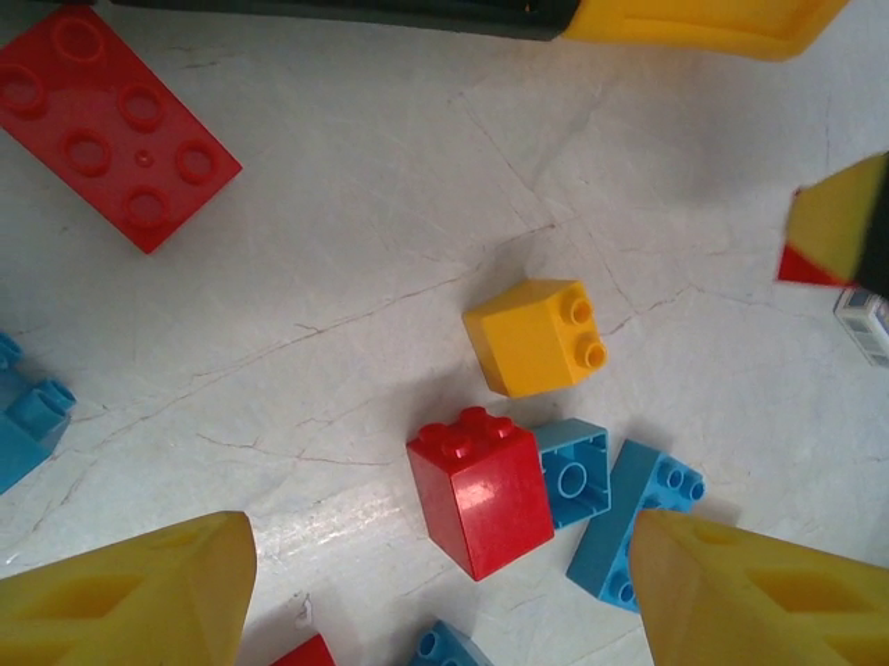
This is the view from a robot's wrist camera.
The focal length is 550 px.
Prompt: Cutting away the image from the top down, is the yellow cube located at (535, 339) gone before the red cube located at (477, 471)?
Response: yes

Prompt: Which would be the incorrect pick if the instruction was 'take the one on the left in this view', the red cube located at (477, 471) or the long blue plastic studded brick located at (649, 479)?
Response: the long blue plastic studded brick

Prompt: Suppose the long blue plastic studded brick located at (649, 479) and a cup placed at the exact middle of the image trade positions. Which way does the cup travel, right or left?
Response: right

